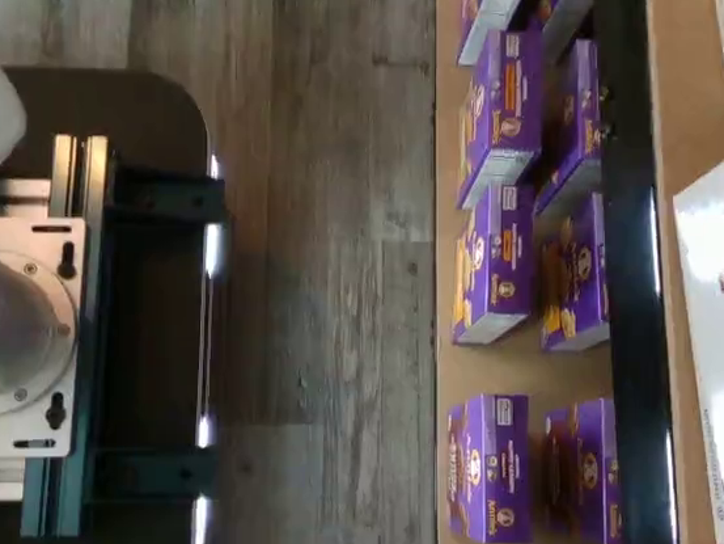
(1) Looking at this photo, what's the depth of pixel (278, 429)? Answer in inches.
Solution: 39.8 in
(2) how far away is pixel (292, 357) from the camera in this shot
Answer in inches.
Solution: 40.8 in
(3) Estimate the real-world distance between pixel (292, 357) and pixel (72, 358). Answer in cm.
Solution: 44.0 cm
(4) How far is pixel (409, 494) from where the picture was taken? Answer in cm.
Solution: 99.8 cm
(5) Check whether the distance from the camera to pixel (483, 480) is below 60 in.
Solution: yes
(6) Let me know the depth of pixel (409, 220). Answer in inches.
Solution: 43.1 in
